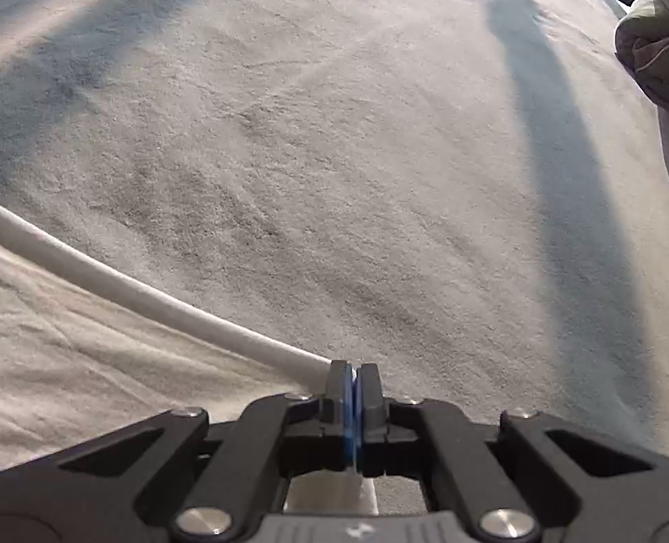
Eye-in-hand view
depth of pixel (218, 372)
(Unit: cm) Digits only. 18.0
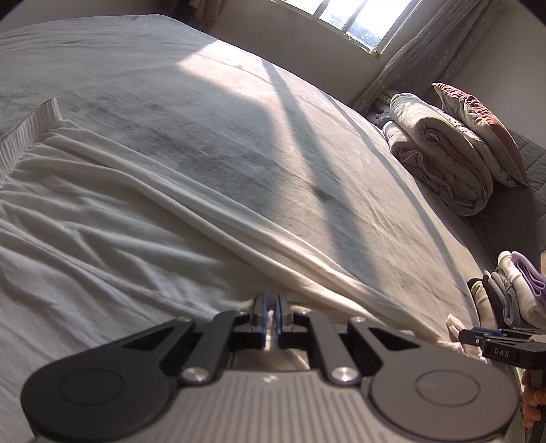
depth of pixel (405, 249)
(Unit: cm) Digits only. 34.9
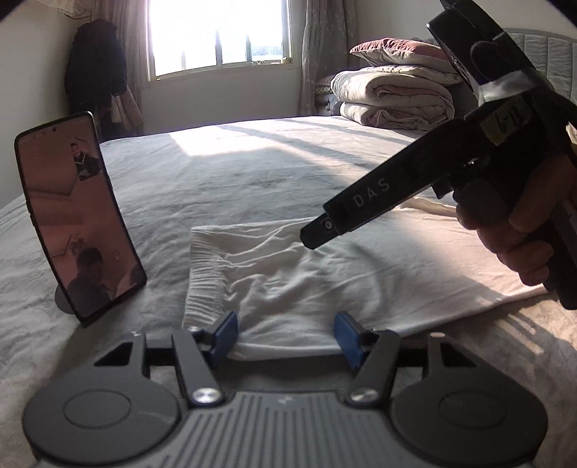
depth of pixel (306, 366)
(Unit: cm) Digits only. 14.1
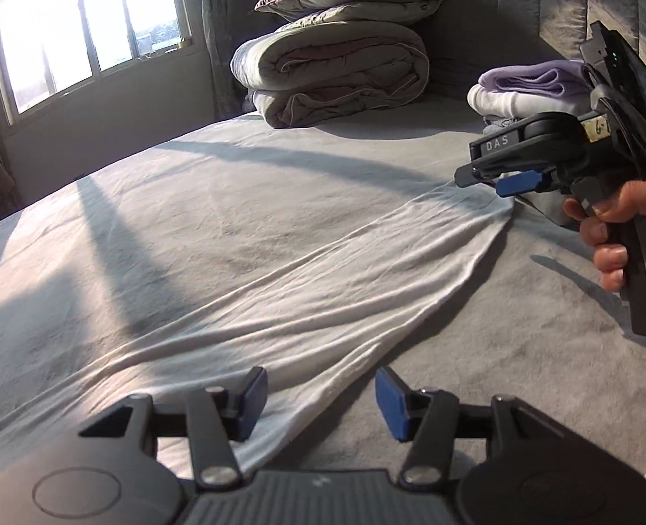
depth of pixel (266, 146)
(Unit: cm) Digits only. 71.8
